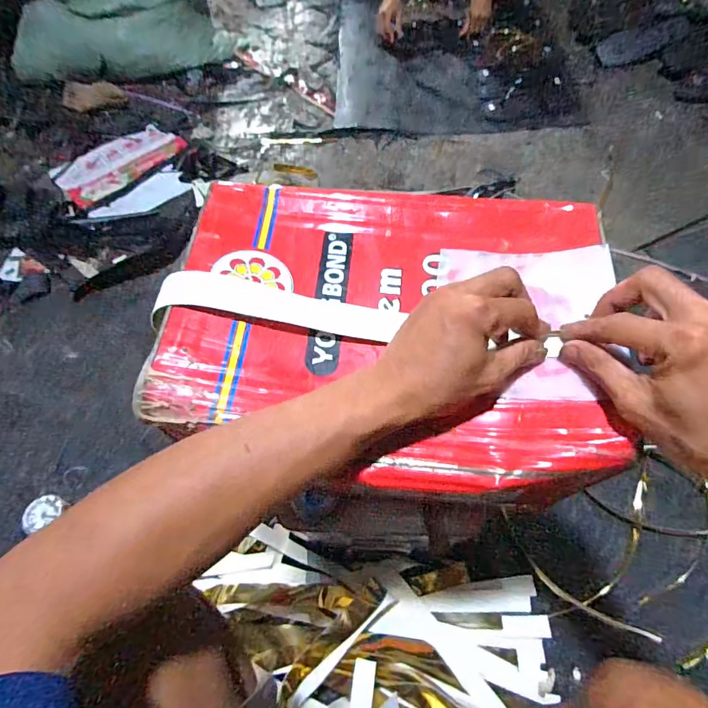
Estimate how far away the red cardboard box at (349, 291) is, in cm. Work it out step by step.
Edges: (134, 409), (632, 436)
True size: about 39.6 cm
Size in pixels = sqrt((632 - 134)^2 + (436 - 409)^2) = 499 px
Focal length: about 440 px
Distance from the camera = focal length * true size / size in pixels = 440 * 39.6 / 499 = 34.9 cm
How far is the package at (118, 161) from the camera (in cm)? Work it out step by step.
Edges: (65, 198), (175, 135)
True size: about 33.1 cm
Size in pixels = sqrt((175 - 65)^2 + (198 - 135)^2) = 127 px
Distance from the camera = focal length * true size / size in pixels = 440 * 33.1 / 127 = 114.7 cm
